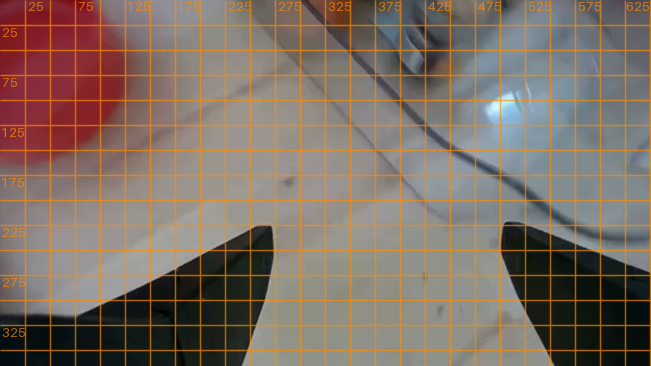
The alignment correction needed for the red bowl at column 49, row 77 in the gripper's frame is 17.6 centimetres left and 3.9 centimetres up.
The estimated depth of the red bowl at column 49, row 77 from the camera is 19.1 centimetres.
